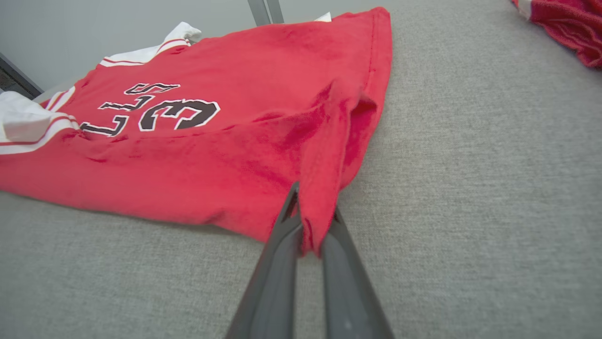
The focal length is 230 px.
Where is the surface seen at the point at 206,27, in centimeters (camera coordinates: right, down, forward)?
(-26.7, -40.1, 65.2)

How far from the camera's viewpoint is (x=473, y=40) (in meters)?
0.192

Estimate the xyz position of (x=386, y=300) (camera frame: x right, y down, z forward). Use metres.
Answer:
(0.038, 0.058, 0.101)

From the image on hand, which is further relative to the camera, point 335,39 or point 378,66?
point 335,39

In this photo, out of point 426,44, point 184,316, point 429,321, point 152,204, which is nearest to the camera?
point 429,321

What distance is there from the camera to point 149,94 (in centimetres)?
24.4

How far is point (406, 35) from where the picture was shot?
22.0 centimetres

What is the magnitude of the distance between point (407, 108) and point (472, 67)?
67 millimetres

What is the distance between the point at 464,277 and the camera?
0.324 feet

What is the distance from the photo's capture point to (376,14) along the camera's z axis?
0.232m

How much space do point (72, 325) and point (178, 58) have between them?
11.21 inches

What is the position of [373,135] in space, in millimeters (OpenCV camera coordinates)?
(48, -21, 151)

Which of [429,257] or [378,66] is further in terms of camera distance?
[378,66]

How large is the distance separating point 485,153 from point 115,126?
298mm

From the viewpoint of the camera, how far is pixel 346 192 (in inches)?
5.20

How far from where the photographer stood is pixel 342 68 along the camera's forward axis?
0.192 meters

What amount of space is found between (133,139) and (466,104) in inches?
9.84

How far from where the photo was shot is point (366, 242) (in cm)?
11.6

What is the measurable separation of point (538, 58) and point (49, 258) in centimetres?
38.9

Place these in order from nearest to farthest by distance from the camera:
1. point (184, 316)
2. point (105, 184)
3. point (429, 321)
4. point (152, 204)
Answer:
point (429, 321)
point (184, 316)
point (152, 204)
point (105, 184)

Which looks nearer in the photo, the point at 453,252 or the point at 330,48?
the point at 453,252

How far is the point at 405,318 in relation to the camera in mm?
96

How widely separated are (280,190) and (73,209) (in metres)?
0.175
